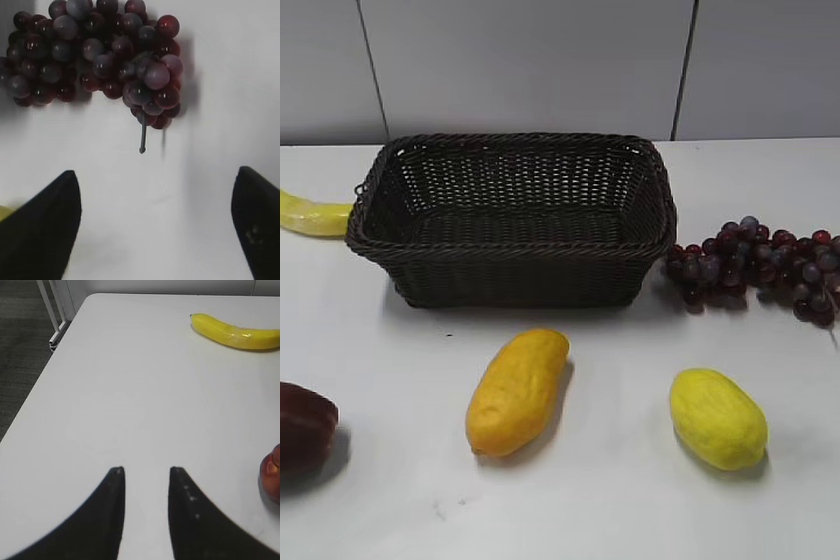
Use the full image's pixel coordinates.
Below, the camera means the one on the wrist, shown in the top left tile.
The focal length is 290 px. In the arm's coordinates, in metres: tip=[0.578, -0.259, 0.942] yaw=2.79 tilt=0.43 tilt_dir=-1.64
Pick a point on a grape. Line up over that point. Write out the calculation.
Grape: pixel (91, 56)
Where the gripper would land: (175, 157)
Error right in the image ≈ -0.064 m
Error up in the image ≈ 0.083 m
Image right, in the arm's axes = (cos(yaw), sin(yaw)) = (cos(2.79), sin(2.79)) = (-0.939, 0.344)
Image up, in the arm's axes = (-sin(yaw), cos(yaw)) = (-0.344, -0.939)
Move = error right · image right + error up · image up = -0.064 · (-0.939, 0.344) + 0.083 · (-0.344, -0.939) = (0.032, -0.100) m
New position = tip + move = (0.578, -0.259) + (0.032, -0.100) = (0.610, -0.359) m
Distance to move = √(0.032² + (-0.100)²) = 0.105 m
Lined up already (within 0.02 m)? 0.105 ≥ 0.02, so no
